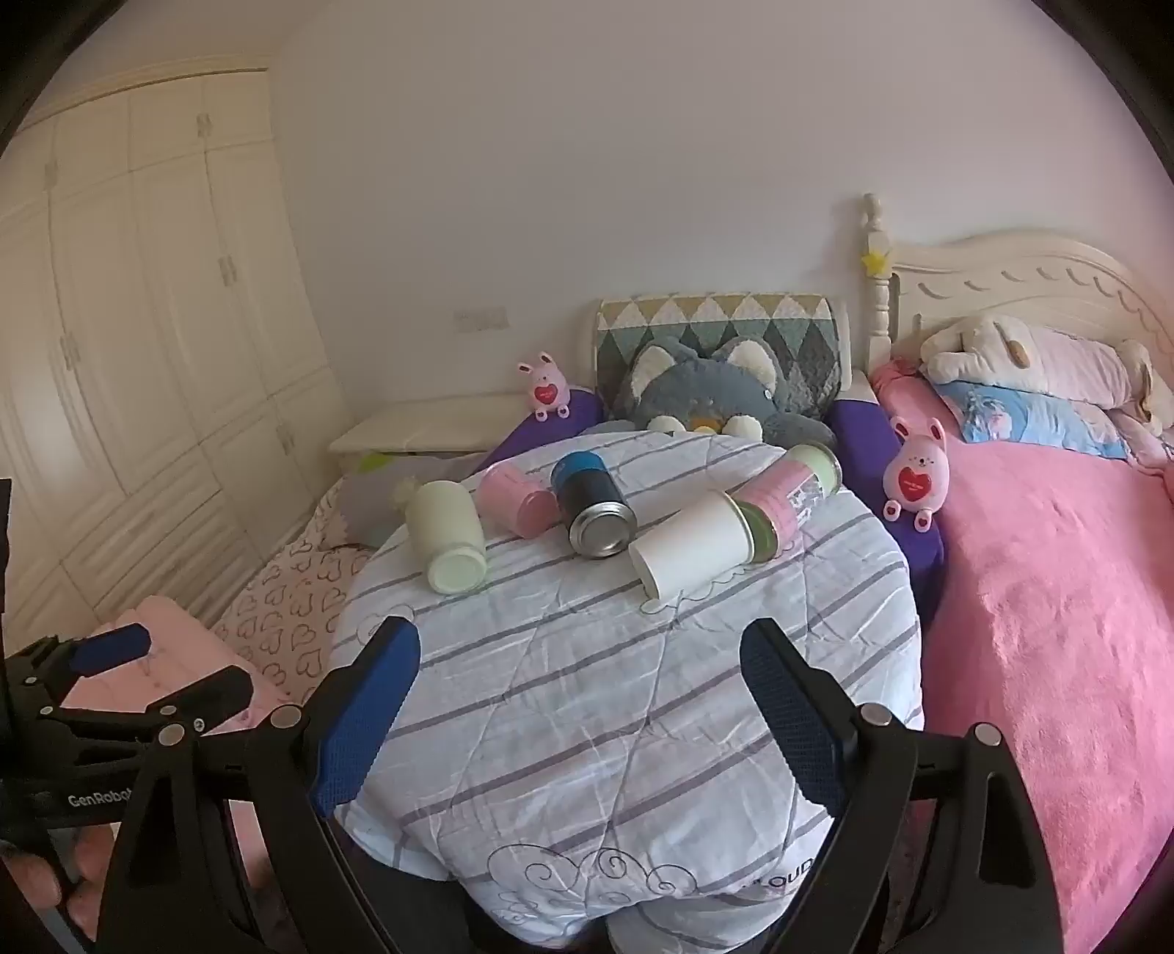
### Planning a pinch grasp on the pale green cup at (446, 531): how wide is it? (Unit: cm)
6.8 cm

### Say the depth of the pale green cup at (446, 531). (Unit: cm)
40.5 cm

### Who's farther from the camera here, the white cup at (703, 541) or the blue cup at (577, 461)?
the blue cup

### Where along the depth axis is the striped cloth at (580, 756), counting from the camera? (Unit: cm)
26.0 cm

